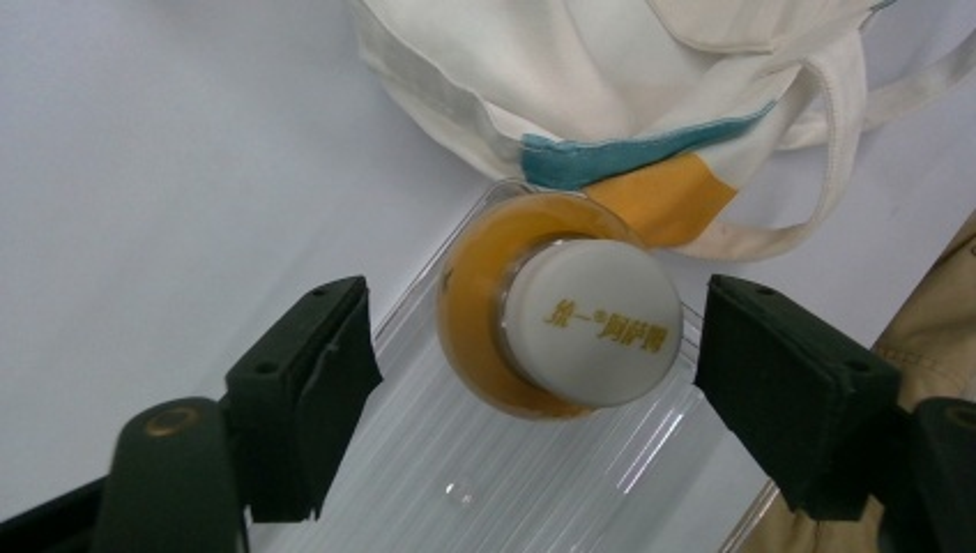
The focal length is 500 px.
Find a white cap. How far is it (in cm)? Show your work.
Location: (590, 312)
Edges: (502, 323), (680, 323)
Size in the image = 680 - 502 = 178 px
Physical size ≈ 3.2 cm
Depth = focal length · physical size / size in the image = 500 · 3.2 / 178 = 9.0 cm
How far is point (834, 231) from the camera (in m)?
0.270
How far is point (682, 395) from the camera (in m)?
0.262
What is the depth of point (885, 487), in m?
0.068
